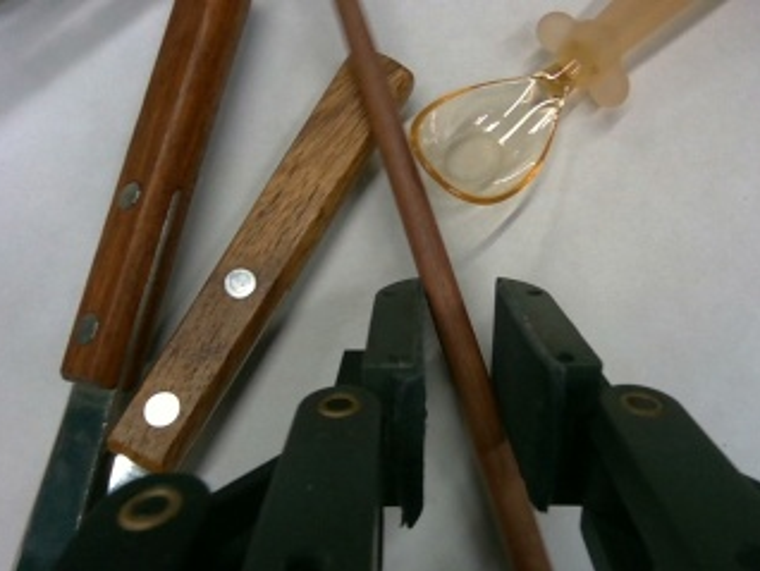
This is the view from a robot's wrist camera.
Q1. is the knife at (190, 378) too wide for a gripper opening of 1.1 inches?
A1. No

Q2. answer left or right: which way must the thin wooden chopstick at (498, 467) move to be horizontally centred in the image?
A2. Left

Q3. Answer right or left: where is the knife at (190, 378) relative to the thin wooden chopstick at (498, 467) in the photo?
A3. Left

